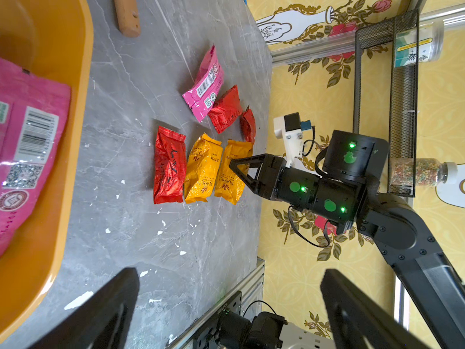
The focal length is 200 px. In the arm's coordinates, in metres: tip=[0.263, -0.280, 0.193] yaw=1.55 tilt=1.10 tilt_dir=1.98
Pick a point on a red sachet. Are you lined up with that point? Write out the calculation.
Red sachet: pixel (170, 141)
Going straight down, the gripper lands at: (55, 218)
Error right in the image ≈ 0.128 m
Error up in the image ≈ 0.073 m
Image right, in the arm's axes = (cos(yaw), sin(yaw)) = (cos(1.55), sin(1.55)) = (0.021, 1.000)
Image up, in the arm's axes = (-sin(yaw), cos(yaw)) = (-1.000, 0.021)
Move = error right × image right + error up × image up = 0.128 × (0.021, 1.000) + 0.073 × (-1.000, 0.021) = (-0.070, 0.130) m
New position = tip + move = (0.263, -0.280) + (-0.070, 0.130) = (0.193, -0.150) m
Length of the move = √((-0.070)² + 0.130²) = 0.148 m
Lined up (within 0.02 m)? 0.148 ≥ 0.02, so no
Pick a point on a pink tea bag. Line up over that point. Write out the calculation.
Pink tea bag: pixel (7, 108)
Going straight down, the gripper lands at: (55, 218)
Error right in the image ≈ -0.038 m
Error up in the image ≈ 0.084 m
Image right, in the arm's axes = (cos(yaw), sin(yaw)) = (cos(1.55), sin(1.55)) = (0.021, 1.000)
Image up, in the arm's axes = (-sin(yaw), cos(yaw)) = (-1.000, 0.021)
Move = error right × image right + error up × image up = -0.038 × (0.021, 1.000) + 0.084 × (-1.000, 0.021) = (-0.085, -0.036) m
New position = tip + move = (0.263, -0.280) + (-0.085, -0.036) = (0.178, -0.316) m
Length of the move = √((-0.085)² + (-0.036)²) = 0.092 m
Lined up before the move (within 0.02 m)? 0.092 ≥ 0.02, so no
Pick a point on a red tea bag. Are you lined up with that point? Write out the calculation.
Red tea bag: pixel (247, 121)
Going straight down, the gripper lands at: (55, 218)
Error right in the image ≈ 0.385 m
Error up in the image ≈ 0.129 m
Image right, in the arm's axes = (cos(yaw), sin(yaw)) = (cos(1.55), sin(1.55)) = (0.021, 1.000)
Image up, in the arm's axes = (-sin(yaw), cos(yaw)) = (-1.000, 0.021)
Move = error right × image right + error up × image up = 0.385 × (0.021, 1.000) + 0.129 × (-1.000, 0.021) = (-0.121, 0.388) m
New position = tip + move = (0.263, -0.280) + (-0.121, 0.388) = (0.142, 0.108) m
Length of the move = √((-0.121)² + 0.388²) = 0.406 m
Lined up (within 0.02 m)? 0.406 ≥ 0.02, so no
